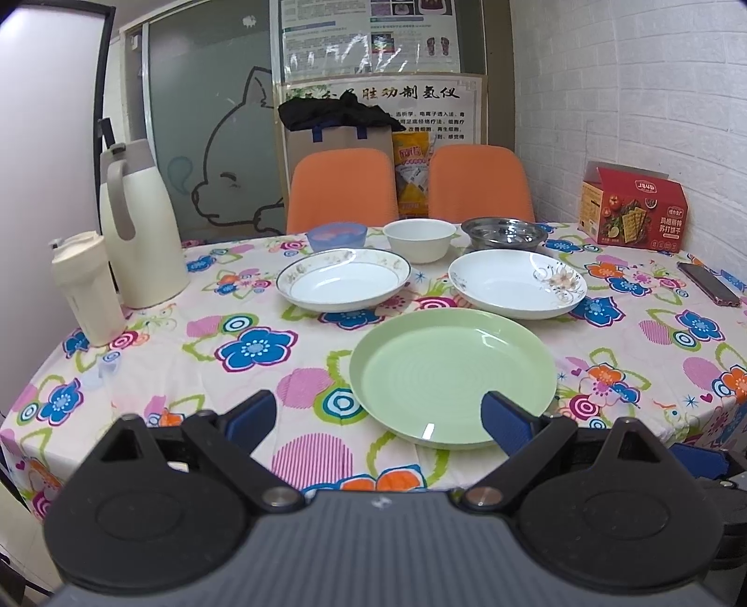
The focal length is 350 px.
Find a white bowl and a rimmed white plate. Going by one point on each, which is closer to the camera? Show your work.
White bowl: pixel (429, 243), depth ≈ 49.8 cm
Rimmed white plate: pixel (525, 285), depth ≈ 45.0 cm
Depths: 45.0 < 49.8
Answer: rimmed white plate
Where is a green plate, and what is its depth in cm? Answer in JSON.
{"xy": [424, 370], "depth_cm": 31.9}
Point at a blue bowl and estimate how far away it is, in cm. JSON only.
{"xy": [317, 235], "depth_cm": 58.9}
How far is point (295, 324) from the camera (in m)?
0.401
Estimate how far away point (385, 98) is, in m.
1.356
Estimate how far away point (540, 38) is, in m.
0.949
